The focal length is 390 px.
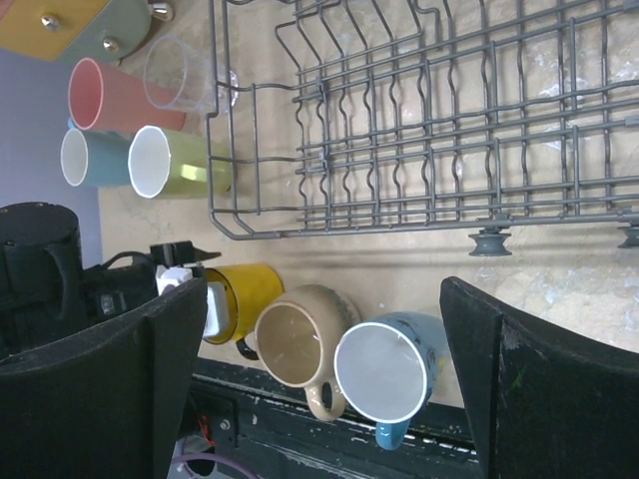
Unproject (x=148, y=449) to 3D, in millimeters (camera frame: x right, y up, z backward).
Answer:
(-46, -53, -101)

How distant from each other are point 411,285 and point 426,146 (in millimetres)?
140

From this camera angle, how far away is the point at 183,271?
0.334m

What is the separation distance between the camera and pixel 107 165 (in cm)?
56.8

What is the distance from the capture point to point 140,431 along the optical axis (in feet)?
0.316

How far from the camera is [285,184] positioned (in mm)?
483

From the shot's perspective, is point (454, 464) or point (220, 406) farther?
point (220, 406)

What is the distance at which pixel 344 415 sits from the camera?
0.462 metres

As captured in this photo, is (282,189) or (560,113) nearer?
(560,113)

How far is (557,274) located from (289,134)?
0.323 m

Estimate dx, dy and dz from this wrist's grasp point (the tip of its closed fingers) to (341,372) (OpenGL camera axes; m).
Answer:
(0.015, -0.093, -0.184)

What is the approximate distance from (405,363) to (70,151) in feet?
1.866

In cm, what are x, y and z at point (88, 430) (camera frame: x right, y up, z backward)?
(-4.7, -3.6, -7.6)

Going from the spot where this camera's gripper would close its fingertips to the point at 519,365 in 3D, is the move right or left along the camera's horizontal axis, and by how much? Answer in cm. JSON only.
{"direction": "right", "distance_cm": 4.5}

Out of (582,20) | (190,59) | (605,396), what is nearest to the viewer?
(605,396)

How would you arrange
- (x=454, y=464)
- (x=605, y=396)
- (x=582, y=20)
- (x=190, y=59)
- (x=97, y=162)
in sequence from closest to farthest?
1. (x=605, y=396)
2. (x=582, y=20)
3. (x=454, y=464)
4. (x=190, y=59)
5. (x=97, y=162)

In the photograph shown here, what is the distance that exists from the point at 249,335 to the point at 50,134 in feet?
1.763

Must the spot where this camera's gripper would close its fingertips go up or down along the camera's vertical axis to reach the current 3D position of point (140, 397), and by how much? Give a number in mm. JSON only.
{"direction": "down", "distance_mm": 22}

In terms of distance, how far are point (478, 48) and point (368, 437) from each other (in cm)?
41.1

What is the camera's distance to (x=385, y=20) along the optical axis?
39.7cm

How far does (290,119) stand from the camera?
1.549 feet

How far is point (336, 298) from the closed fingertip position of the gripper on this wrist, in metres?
0.255

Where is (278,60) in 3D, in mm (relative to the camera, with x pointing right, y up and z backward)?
(-59, 226, -478)

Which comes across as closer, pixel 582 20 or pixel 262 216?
pixel 582 20

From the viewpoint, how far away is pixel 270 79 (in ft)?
1.595

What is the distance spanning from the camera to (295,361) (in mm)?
407

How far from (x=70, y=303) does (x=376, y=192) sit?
293mm
